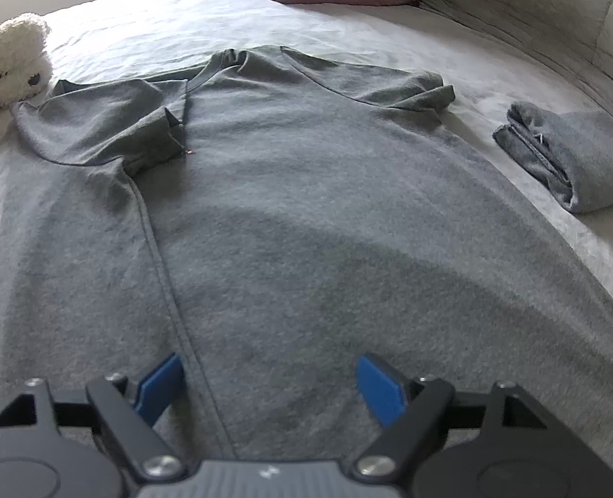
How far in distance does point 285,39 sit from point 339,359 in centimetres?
49.6

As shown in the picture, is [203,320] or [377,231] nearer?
[203,320]

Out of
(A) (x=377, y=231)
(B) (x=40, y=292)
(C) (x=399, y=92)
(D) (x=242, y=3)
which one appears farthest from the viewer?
(D) (x=242, y=3)

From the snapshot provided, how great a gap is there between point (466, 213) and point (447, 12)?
0.883m

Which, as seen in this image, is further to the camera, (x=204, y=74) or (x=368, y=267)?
(x=204, y=74)

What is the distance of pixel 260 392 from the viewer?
0.147m

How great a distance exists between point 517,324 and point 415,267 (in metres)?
0.071

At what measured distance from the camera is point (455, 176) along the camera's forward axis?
275mm

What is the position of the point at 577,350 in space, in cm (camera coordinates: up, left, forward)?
(-5.8, -17.1, 17.6)

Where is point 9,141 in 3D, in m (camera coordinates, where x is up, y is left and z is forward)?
(0.118, 0.299, 0.273)

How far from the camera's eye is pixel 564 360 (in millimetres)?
171

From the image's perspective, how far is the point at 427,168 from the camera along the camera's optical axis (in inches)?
10.89

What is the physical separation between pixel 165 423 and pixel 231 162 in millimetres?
180

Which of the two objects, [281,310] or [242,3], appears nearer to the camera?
[281,310]

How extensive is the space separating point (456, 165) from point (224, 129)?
195 mm

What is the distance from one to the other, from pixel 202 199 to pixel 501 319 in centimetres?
19.3

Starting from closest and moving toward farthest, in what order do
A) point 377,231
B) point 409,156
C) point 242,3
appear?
point 377,231, point 409,156, point 242,3

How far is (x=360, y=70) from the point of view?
1.358 ft

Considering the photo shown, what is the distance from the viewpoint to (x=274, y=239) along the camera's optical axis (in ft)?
0.666

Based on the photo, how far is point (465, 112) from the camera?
0.376m

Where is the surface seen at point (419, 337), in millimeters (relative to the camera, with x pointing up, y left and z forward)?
(-42, -56, 170)

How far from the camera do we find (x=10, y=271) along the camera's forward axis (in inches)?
6.34

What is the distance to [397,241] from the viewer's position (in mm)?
210
